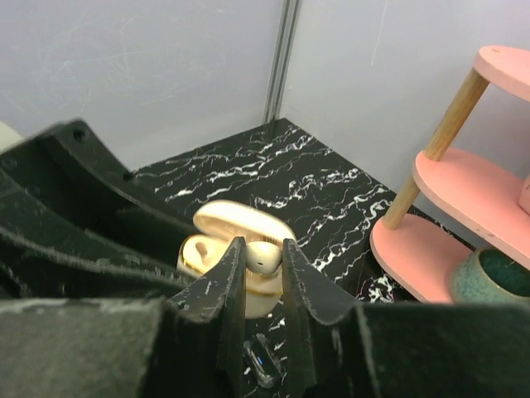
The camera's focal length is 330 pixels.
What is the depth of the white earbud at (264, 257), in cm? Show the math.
Physical size ≈ 1.4 cm
Endpoints: (264, 241), (264, 274)
Size in the image = 274 − 241 = 33 px
Distance = focal length × physical size / size in the image = 330 × 1.4 / 33 = 14.0 cm
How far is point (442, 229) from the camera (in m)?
0.69
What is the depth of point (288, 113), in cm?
90.7
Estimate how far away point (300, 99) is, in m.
0.86
